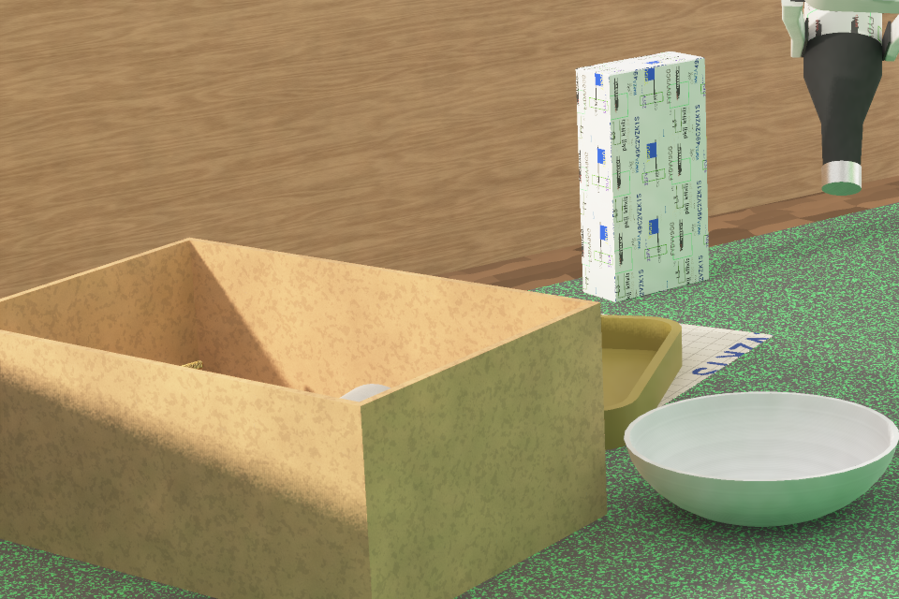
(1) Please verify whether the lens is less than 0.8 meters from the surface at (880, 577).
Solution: no
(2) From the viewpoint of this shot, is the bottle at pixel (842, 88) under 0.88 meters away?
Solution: no
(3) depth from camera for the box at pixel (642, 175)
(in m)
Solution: 1.74
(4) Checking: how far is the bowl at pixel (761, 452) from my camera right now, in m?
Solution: 1.39
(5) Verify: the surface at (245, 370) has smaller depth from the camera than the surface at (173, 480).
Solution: no
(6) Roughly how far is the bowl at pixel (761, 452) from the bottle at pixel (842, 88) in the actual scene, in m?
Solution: 0.56
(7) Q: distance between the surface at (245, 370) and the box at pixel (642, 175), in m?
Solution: 0.38
